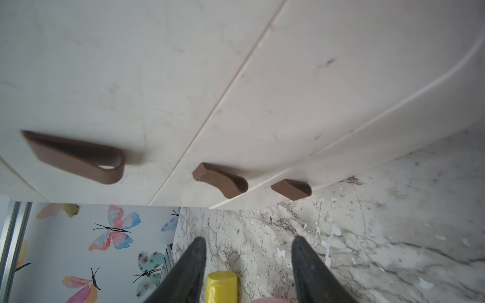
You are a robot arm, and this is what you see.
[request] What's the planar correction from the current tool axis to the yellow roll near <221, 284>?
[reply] Left 3.4 centimeters / down 18.7 centimeters.
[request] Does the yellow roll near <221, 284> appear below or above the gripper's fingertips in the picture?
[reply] Below.
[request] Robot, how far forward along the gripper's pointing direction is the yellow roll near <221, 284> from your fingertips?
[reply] 7.8 centimeters.
